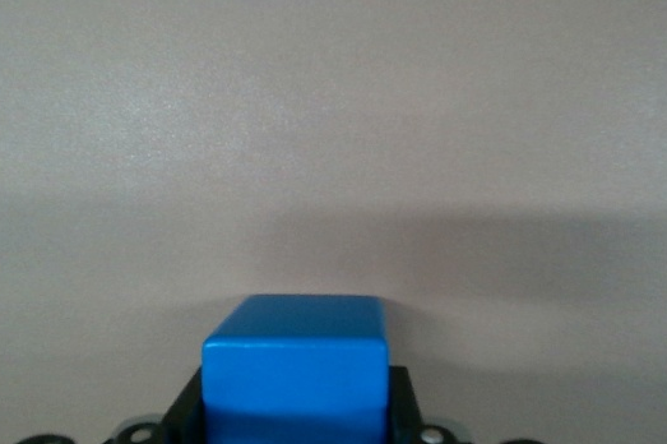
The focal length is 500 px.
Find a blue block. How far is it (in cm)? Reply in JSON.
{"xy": [297, 364], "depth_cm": 12.9}
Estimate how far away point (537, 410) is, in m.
0.172
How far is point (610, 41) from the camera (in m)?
0.162
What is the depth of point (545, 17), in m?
0.163
